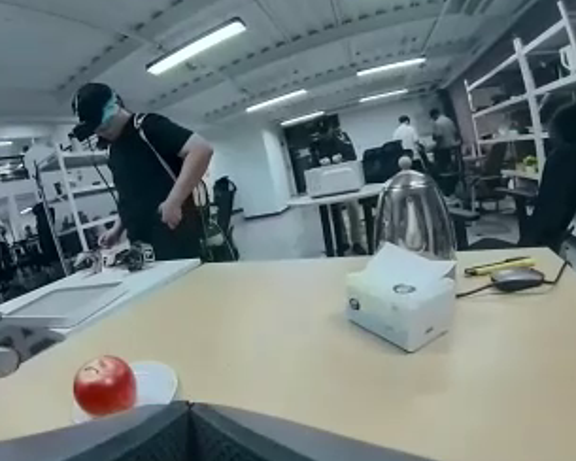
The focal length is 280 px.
Checking: how far is the surface at (x=276, y=99) from my camera right now in feet? Answer in JSON.

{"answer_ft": 17.3}

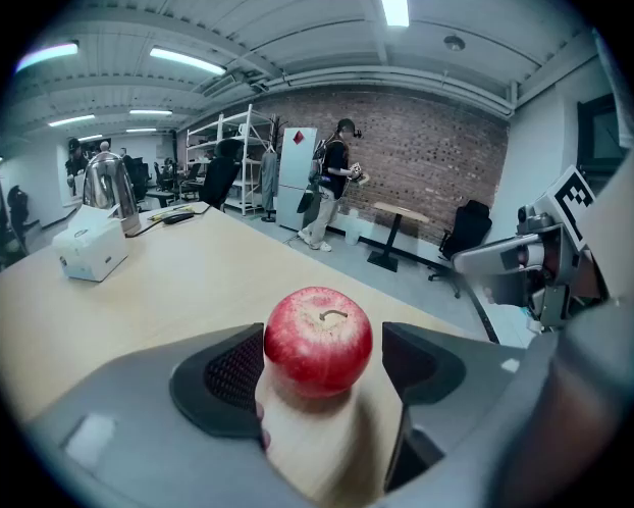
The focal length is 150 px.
Checking: how far is the surface at (x=381, y=163) from my camera right now in feet? Answer in JSON.

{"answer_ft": 6.5}

